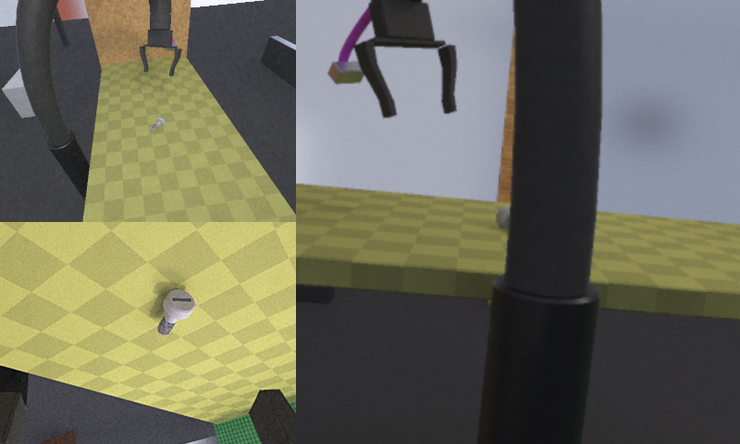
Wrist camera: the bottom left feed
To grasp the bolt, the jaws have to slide right.
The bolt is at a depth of 27.9 centimetres.
